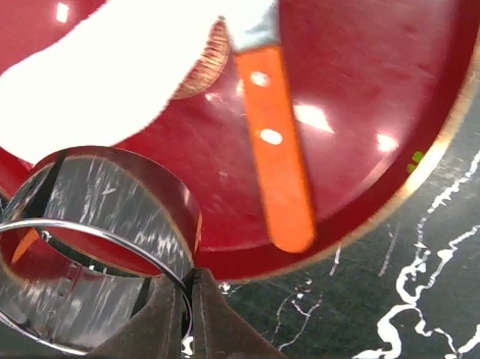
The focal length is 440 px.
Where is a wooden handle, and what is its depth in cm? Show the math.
Pixel: (279, 159)
Edge pixels: (258, 49), (297, 252)
Apparent span = sqrt((297 - 258)**2 + (252 - 49)**2) = 207 px
Actual span ~ 11.3 cm
Depth = focal length * actual span / apparent span = 440 * 11.3 / 207 = 24.0 cm
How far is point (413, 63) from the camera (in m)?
0.213
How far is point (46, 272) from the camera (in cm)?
15.9
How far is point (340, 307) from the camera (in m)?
0.300
